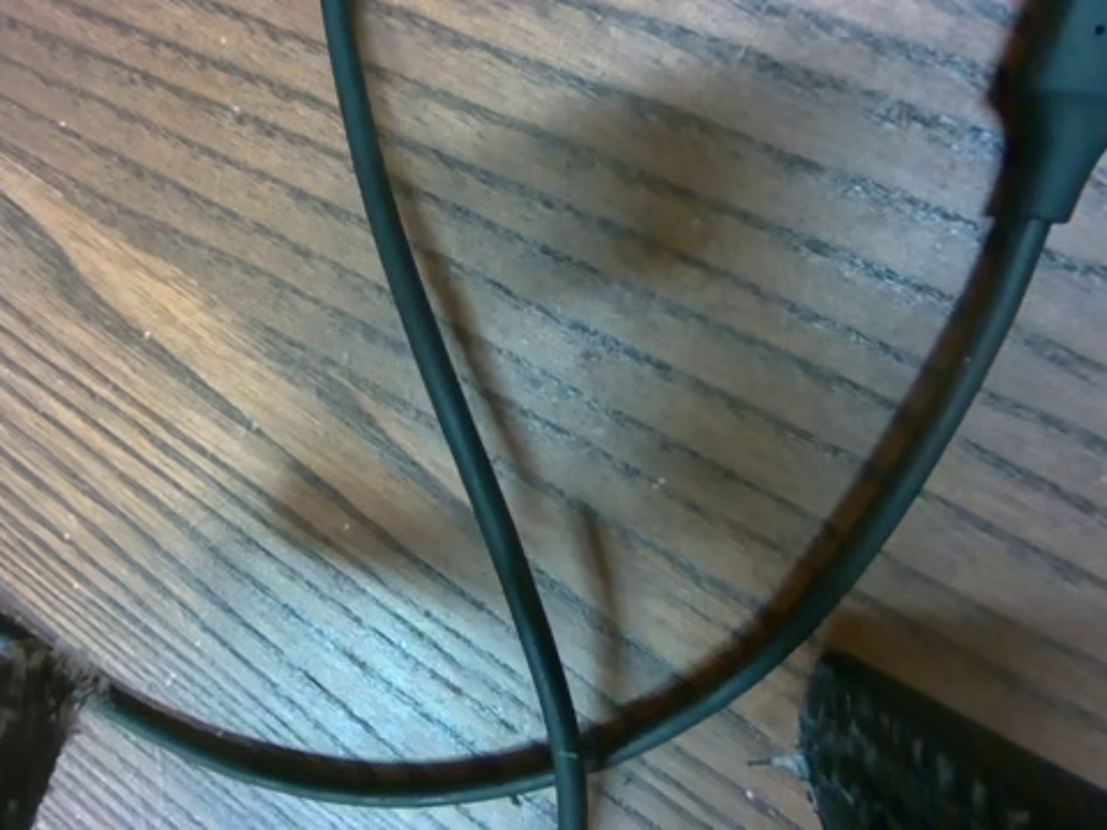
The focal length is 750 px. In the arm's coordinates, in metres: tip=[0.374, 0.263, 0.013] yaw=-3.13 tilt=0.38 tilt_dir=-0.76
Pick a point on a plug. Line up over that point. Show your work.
Plug: pixel (1103, 56)
Where the gripper would land: (477, 622)
Offset right in the image ≈ 0.065 m
Offset up in the image ≈ 0.073 m
Image right, in the arm's axes = (cos(yaw), sin(yaw)) = (cos(-3.13), sin(-3.13)) = (-1.000, -0.012)
Image up, in the arm's axes = (-sin(yaw), cos(yaw)) = (0.012, -1.000)
Move = offset right × image right + offset up × image up = 0.065 × (-1.000, -0.012) + 0.073 × (0.012, -1.000) = (-0.064, -0.074) m
New position = tip + move = (0.374, 0.263) + (-0.064, -0.074) = (0.310, 0.189) m
Length of the move = √((-0.064)² + (-0.074)²) = 0.098 m
Already lined up (within 0.02 m)? 0.098 ≥ 0.02, so no
